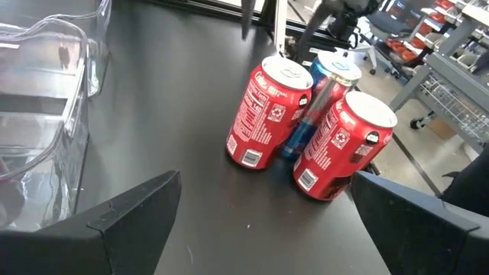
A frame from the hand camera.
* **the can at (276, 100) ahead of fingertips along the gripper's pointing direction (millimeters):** 135
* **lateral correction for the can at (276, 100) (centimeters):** right 1.7
